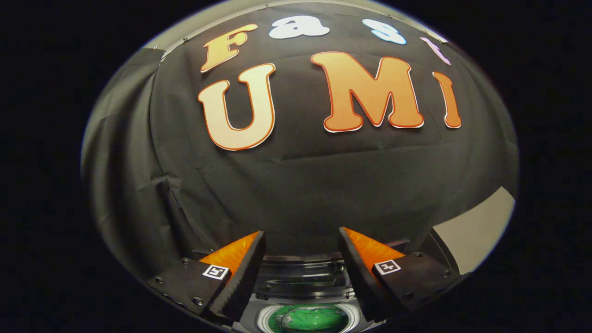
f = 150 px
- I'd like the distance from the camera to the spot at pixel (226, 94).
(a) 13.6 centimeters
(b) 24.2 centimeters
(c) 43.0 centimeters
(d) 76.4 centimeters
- c
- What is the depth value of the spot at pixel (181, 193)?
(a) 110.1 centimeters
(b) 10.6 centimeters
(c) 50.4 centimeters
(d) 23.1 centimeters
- c
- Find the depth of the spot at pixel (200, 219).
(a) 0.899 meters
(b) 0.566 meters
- b
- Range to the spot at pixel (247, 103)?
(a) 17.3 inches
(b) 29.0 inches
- a
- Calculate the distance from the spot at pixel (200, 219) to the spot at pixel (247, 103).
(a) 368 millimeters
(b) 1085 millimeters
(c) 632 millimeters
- c
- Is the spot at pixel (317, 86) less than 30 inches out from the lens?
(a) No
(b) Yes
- b
